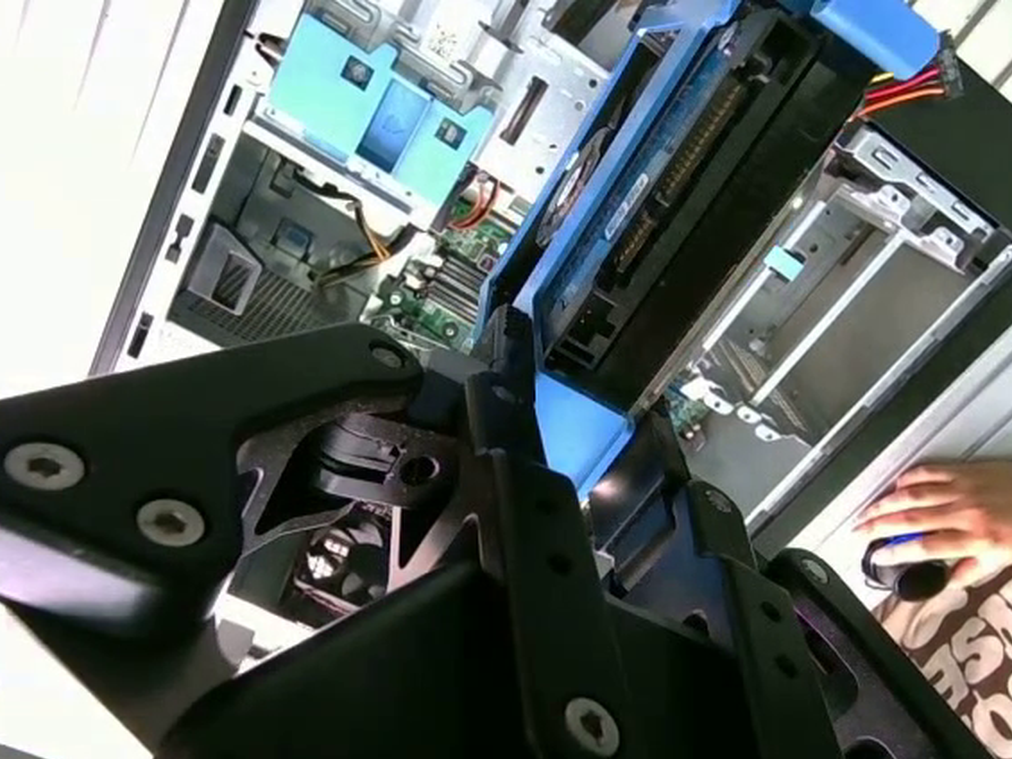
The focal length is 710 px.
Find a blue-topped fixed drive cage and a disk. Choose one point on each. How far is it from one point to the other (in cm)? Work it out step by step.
Blue-topped fixed drive cage: at (378, 117), depth: about 29.3 cm
Disk: at (667, 197), depth: about 13.3 cm
Offset in the image plane: about 12.1 cm
Depth offset = 29.3 - 13.3 = 16.0 cm
Distance = sqrt(offset in the image plane^2 + depth offset^2) = sqrt(12.1^2 + 16.0^2) = 20.1 cm
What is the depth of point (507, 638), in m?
0.073
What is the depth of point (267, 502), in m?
0.097
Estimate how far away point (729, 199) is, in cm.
13.2
